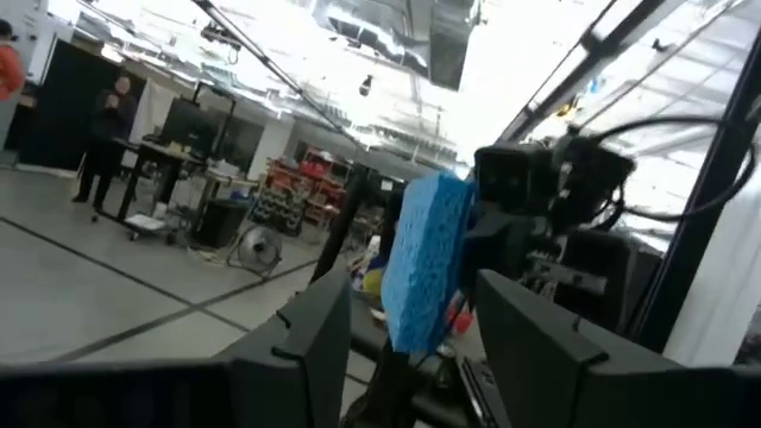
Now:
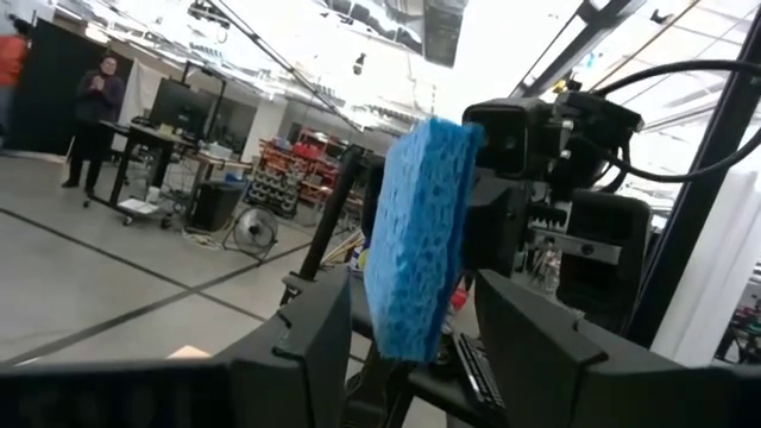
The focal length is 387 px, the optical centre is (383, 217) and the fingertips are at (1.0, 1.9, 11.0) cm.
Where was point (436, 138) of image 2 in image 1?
[443, 189]
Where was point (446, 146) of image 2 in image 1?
[450, 196]
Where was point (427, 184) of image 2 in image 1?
[434, 223]
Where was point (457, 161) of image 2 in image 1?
[457, 207]
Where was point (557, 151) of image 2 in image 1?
[555, 191]
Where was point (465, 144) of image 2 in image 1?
[463, 195]
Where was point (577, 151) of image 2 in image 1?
[576, 190]
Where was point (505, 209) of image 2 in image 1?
[506, 241]
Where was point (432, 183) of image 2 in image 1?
[438, 222]
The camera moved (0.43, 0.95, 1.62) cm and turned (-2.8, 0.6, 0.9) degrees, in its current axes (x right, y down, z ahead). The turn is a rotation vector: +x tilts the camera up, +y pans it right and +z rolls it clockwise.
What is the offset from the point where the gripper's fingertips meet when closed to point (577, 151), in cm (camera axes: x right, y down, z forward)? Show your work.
In image 1: (576, 190)
Lens distortion: small
With the camera's turn undone = (576, 190) rotated by (2.8, -0.6, -0.9) degrees = (571, 168)
Parallax in y = 168 - 151 = 17 px
Pixels from centre = 168 - 217 = -49 px
Depth = (focal length · move down - pixels from centre · move ahead) / parallax = (387 · 0.95 - (-49) · 1.62) / 17 = (367.65 - (-79.38)) / 17 = 447.03 / 17 = 26.3 cm
Right of the camera = (x - centre x) · depth / focal length = (577 - 383) · 26.3 / 387 = 13.2 cm
Down from the camera = (y - centre y) · depth / focal length = (151 - 217) · 26.3 / 387 = -4.5 cm
From the fingertips = (right, down, depth) - fingertips = (13.2, -4.5, 26.3) - (1.0, 1.9, 11.0) = (12.2, -6.4, 15.3) cm
Between the fingers? no
